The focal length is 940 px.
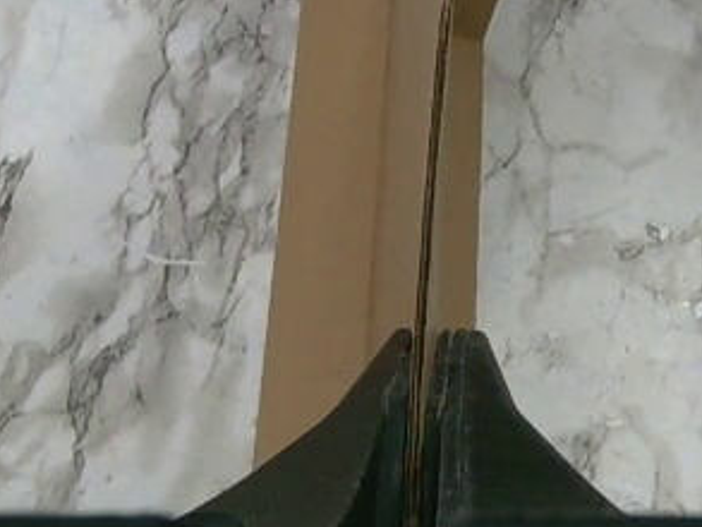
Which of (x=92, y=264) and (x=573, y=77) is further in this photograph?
(x=573, y=77)

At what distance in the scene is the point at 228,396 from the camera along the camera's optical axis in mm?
389

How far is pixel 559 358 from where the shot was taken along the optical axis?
398 millimetres

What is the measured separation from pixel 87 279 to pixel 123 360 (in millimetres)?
37

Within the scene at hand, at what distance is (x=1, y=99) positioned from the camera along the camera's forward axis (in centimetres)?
42.1

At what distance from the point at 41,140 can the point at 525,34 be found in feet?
0.729

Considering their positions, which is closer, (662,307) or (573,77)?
(662,307)

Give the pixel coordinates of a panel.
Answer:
(365, 128)

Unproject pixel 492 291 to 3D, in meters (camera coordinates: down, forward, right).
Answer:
(0.012, 0.405, 0.062)

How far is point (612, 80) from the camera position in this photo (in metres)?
0.436

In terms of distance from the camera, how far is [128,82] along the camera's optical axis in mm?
426

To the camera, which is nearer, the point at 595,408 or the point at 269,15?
the point at 595,408

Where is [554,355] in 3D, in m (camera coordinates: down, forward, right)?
(0.040, 0.398, 0.088)

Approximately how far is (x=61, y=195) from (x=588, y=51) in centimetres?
24.7

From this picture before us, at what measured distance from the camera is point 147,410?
387mm

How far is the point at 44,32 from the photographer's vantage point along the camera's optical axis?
43.1 cm

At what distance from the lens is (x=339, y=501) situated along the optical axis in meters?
0.082

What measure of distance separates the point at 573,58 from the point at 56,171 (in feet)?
0.780
